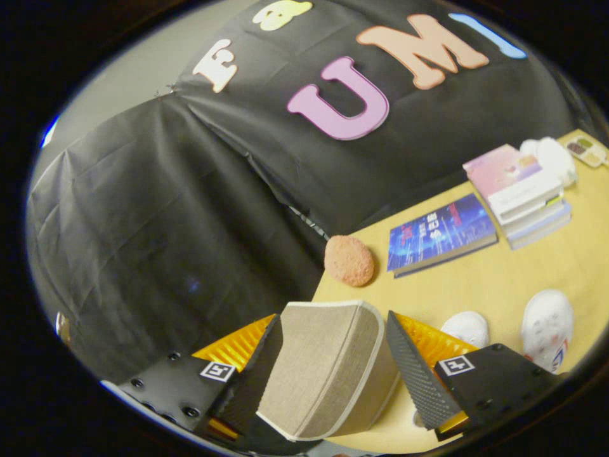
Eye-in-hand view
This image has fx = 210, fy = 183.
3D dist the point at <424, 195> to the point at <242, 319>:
31.7 in
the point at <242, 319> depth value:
23.5 in
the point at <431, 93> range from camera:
16.0 in
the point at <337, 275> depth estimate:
20.3 in
